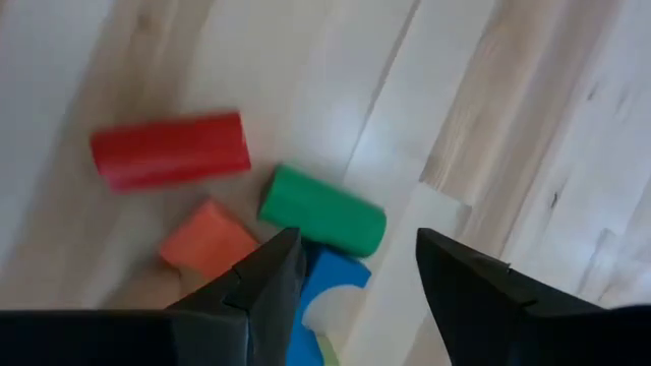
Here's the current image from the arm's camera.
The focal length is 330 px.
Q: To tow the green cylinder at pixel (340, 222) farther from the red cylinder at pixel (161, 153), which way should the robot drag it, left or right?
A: right
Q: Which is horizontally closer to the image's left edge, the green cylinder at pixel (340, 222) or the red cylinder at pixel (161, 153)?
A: the red cylinder
